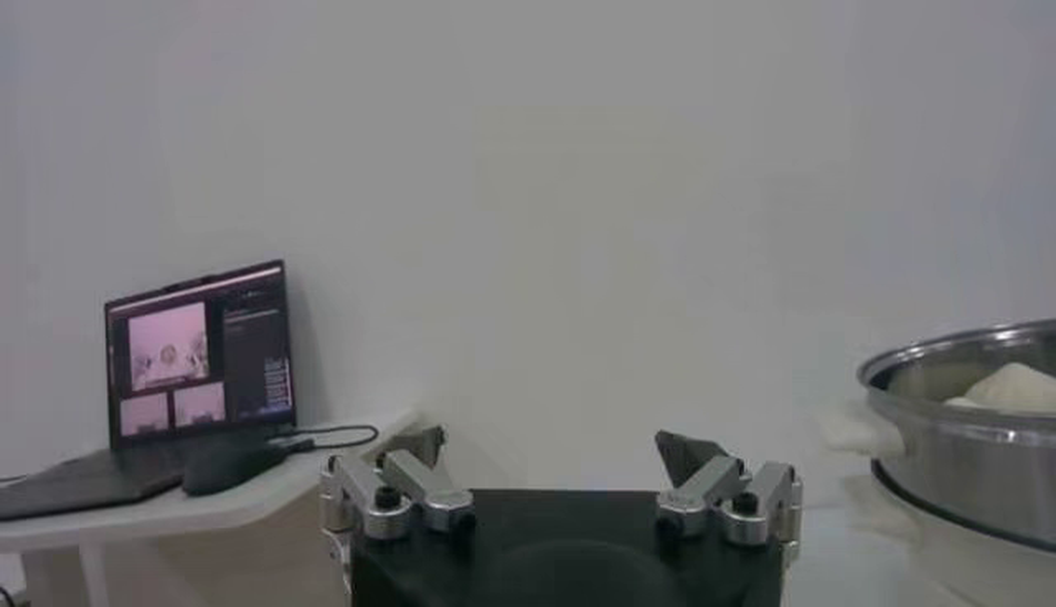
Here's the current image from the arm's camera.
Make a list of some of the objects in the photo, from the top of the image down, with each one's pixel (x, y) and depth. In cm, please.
1. black laptop: [193, 365], 87.9 cm
2. black computer mouse: [221, 467], 55.9 cm
3. stainless steel steamer pot: [985, 470], 30.4 cm

